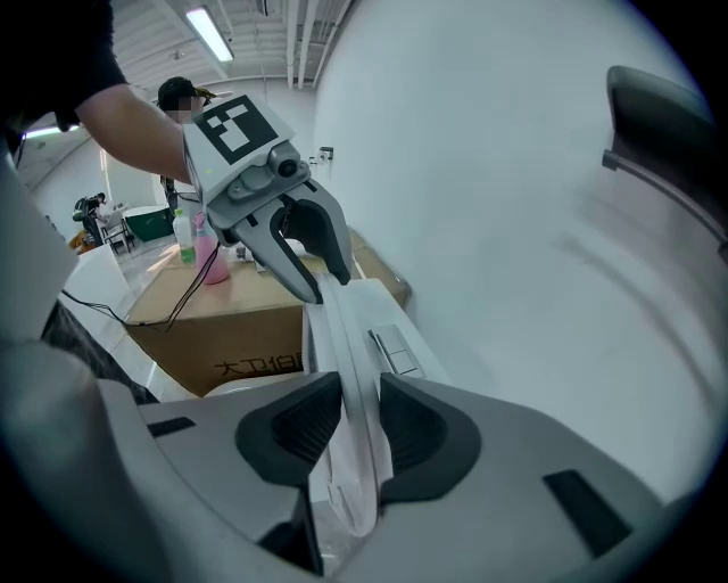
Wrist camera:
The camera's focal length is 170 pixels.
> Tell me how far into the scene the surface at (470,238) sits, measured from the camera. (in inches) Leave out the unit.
11.1
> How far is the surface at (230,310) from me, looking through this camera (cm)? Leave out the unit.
34.6
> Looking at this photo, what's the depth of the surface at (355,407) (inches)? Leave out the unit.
3.8
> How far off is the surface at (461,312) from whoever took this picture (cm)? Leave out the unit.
31.9
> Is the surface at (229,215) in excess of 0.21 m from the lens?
no
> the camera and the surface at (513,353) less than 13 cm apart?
no
